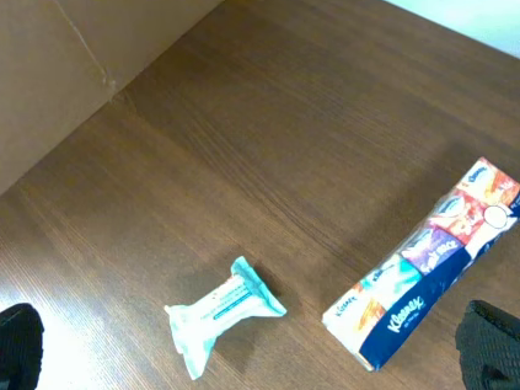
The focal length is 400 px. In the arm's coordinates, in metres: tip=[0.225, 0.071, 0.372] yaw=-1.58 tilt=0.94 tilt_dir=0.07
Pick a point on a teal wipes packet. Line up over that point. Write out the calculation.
Teal wipes packet: pixel (241, 299)
Going straight down, the gripper lands at: (299, 375)
Offset right in the image ≈ -0.060 m
Offset up in the image ≈ 0.073 m
Image right, in the arm's axes = (cos(yaw), sin(yaw)) = (cos(-1.58), sin(-1.58)) = (-0.009, -1.000)
Image up, in the arm's axes = (-sin(yaw), cos(yaw)) = (1.000, -0.009)
Move = offset right × image right + offset up × image up = -0.060 × (-0.009, -1.000) + 0.073 × (1.000, -0.009) = (0.074, 0.059) m
Goal = tip + move = (0.225, 0.071) + (0.074, 0.059) = (0.299, 0.130) m
Distance to move = √(0.074² + 0.059²) = 0.095 m
Lined up before the move (within 0.02 m)? 0.095 ≥ 0.02, so no
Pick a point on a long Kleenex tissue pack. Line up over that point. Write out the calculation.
Long Kleenex tissue pack: pixel (378, 313)
Going straight down, the gripper lands at: (299, 375)
Offset right in the image ≈ 0.082 m
Offset up in the image ≈ 0.056 m
Image right, in the arm's axes = (cos(yaw), sin(yaw)) = (cos(-1.58), sin(-1.58)) = (-0.009, -1.000)
Image up, in the arm's axes = (-sin(yaw), cos(yaw)) = (1.000, -0.009)
Move = offset right × image right + offset up × image up = 0.082 × (-0.009, -1.000) + 0.056 × (1.000, -0.009) = (0.055, -0.083) m
Goal = tip + move = (0.225, 0.071) + (0.055, -0.083) = (0.280, -0.012) m
Distance to move = √(0.055² + (-0.083)²) = 0.100 m
Lined up before the move (within 0.02 m)? 0.100 ≥ 0.02, so no
